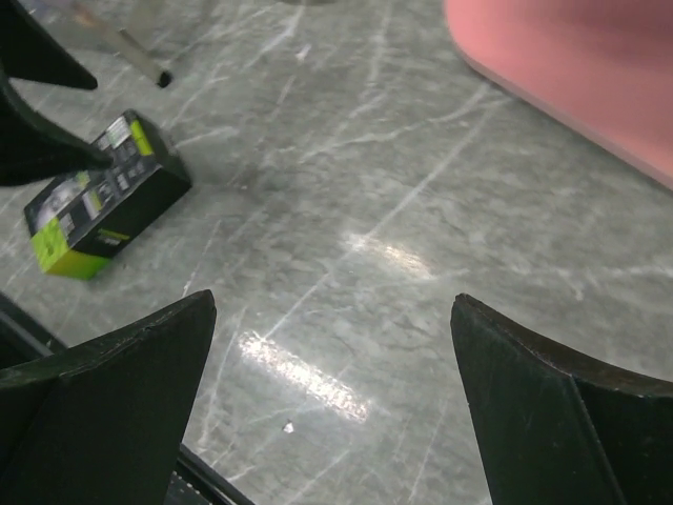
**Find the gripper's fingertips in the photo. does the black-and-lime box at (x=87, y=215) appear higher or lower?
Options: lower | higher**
higher

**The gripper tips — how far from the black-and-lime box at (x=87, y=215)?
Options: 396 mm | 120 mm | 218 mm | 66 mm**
396 mm

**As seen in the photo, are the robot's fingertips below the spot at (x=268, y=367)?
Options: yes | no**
no

